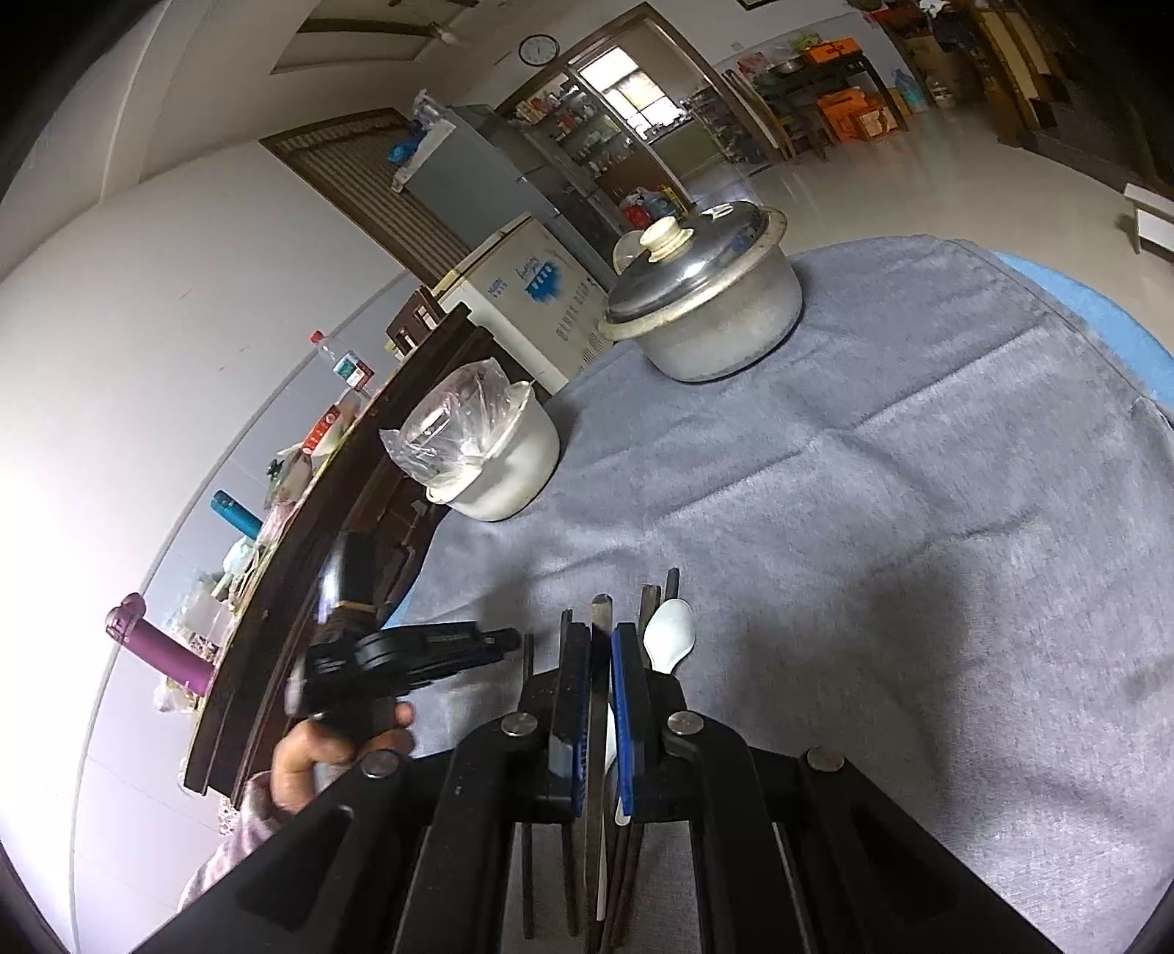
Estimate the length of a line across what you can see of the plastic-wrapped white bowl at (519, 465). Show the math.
Physical size ≈ 14.7 cm
Opposite edges: (460, 512), (553, 424)
Apparent size = √((553 − 460)² + (512 − 424)²) = 128 px
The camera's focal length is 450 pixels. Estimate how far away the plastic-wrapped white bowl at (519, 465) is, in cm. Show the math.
Distance from the camera = focal length × physical size ÷ apparent size = 450 × 14.7 ÷ 128 = 51.7 cm
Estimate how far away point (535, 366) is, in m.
1.747
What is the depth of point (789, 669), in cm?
20.8
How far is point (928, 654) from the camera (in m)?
0.159
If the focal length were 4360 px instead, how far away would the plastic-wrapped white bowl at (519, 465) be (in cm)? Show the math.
Distance from the camera = focal length × physical size ÷ apparent size = 4360 × 14.7 ÷ 128 = 500.7 cm
